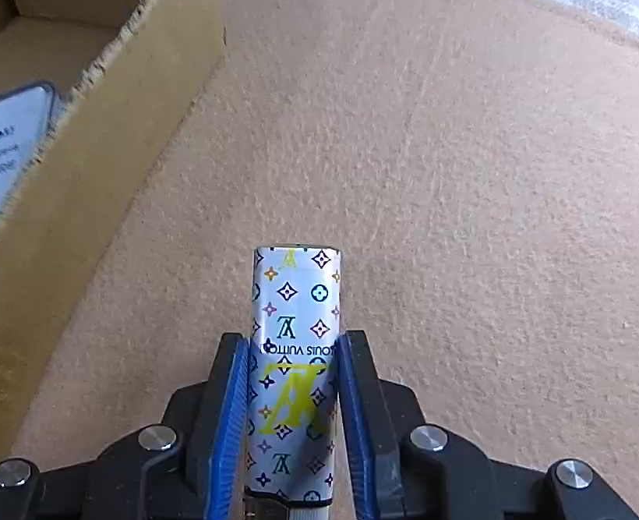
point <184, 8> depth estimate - 14 cm
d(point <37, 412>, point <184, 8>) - 15 cm
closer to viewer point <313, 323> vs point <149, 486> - Point <149, 486>
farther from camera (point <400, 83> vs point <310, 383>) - Point <400, 83>
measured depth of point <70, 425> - 15 cm
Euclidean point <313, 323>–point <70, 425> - 10 cm
